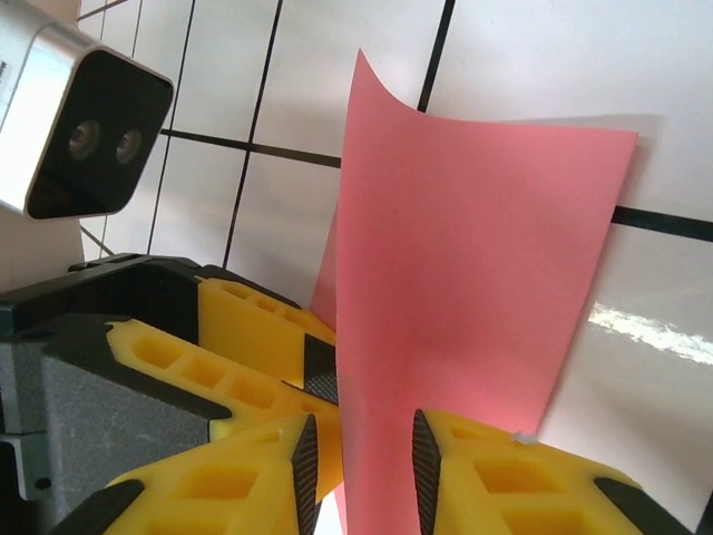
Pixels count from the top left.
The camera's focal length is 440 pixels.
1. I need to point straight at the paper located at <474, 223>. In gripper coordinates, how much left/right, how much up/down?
31 millimeters right, 29 millimeters up
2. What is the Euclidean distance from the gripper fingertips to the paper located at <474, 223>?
roughly 66 millimeters
